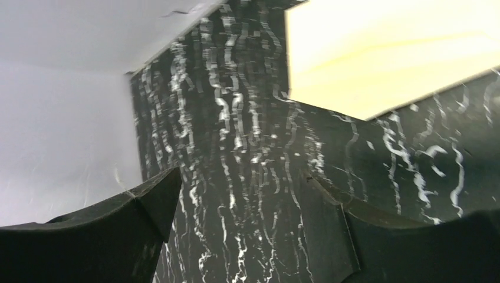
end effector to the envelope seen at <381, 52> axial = 17.3 centimetres
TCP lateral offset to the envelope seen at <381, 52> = right by 15.4 centimetres
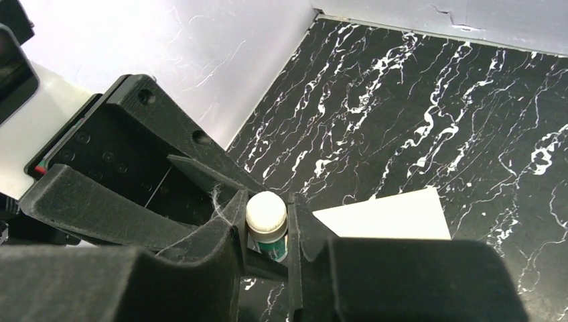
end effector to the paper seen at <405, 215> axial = 15.9 centimetres
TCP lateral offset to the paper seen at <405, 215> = right by 21.1 centimetres
